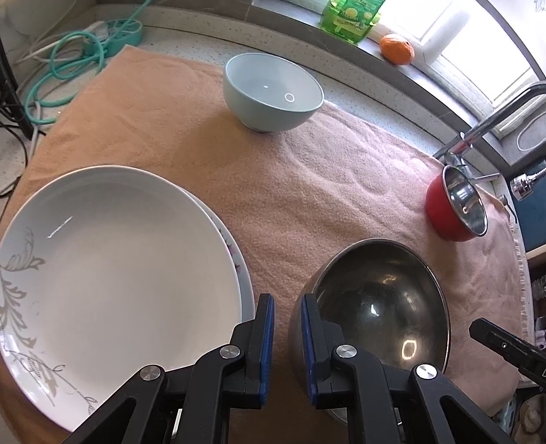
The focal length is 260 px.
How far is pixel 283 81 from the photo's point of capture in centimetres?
28.0

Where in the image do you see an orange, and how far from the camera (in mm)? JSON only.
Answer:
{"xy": [396, 50], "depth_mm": 391}

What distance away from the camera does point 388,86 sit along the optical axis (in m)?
0.444

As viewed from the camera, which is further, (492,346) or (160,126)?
(160,126)

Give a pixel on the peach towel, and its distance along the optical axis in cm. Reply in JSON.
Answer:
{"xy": [314, 190], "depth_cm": 26.5}

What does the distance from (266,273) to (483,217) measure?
335 mm

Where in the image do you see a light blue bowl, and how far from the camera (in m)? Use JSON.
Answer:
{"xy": [274, 92], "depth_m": 0.278}

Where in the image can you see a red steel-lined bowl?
(458,211)

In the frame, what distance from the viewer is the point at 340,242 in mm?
257

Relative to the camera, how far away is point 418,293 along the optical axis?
179mm

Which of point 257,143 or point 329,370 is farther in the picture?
point 257,143

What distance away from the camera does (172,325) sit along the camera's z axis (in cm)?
15.8

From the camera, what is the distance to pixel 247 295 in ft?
0.591

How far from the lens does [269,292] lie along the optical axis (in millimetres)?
215

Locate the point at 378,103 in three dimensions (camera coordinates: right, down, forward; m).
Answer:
(0.222, -0.258, 0.486)

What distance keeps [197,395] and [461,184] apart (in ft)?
1.397

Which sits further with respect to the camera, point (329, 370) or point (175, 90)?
point (175, 90)

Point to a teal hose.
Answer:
[73,58]

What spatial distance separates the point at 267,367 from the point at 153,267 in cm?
12.5

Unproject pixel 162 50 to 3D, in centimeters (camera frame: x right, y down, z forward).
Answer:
(-19.6, -30.0, 35.3)

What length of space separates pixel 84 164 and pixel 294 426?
1.000 ft

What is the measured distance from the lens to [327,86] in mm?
442

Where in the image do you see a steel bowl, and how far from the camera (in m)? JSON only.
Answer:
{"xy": [381, 312], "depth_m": 0.179}
